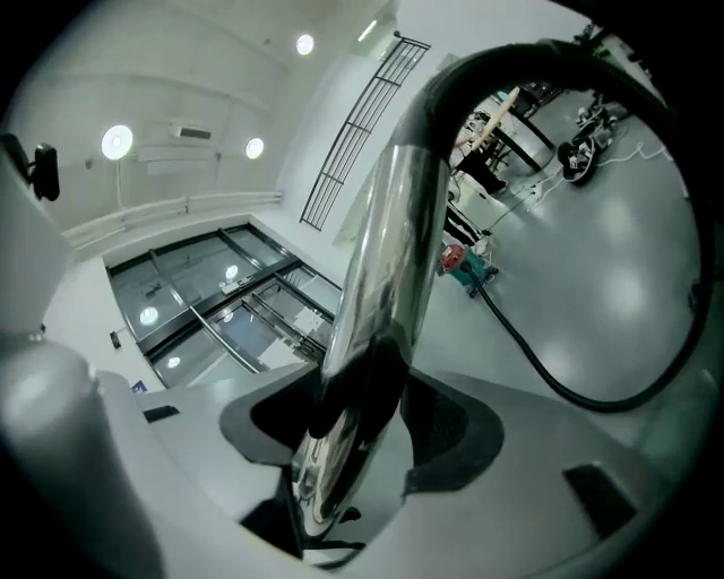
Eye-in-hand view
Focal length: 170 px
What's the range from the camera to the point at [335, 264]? about 441 centimeters
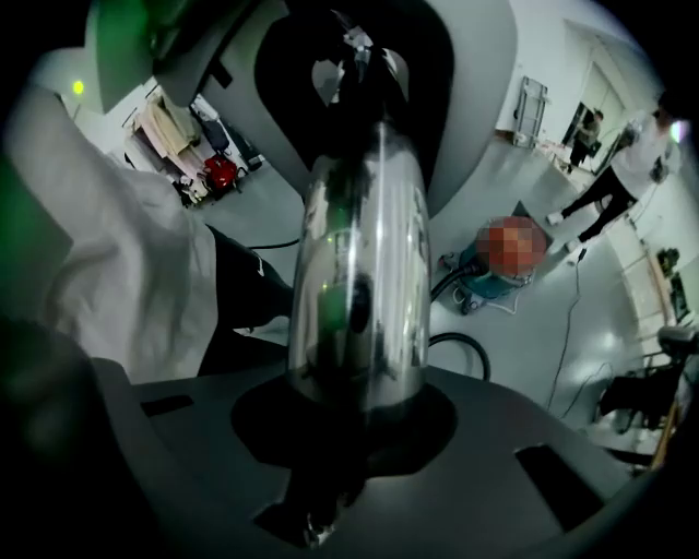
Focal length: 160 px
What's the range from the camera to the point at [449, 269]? about 90 centimeters
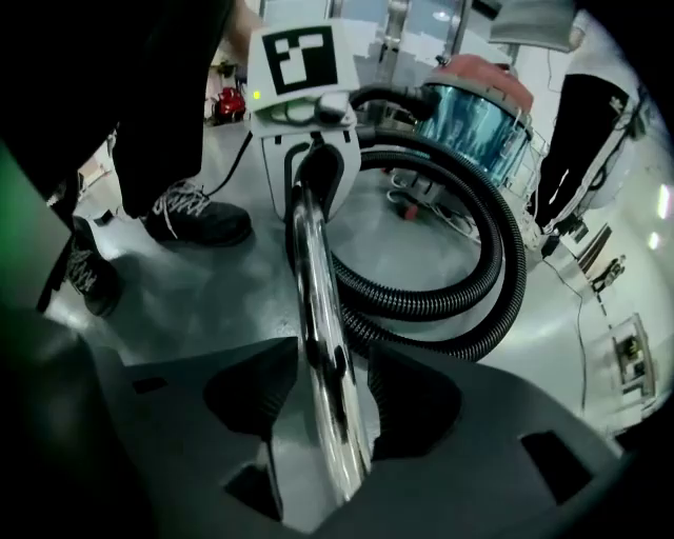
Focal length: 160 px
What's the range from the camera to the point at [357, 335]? about 17 centimeters
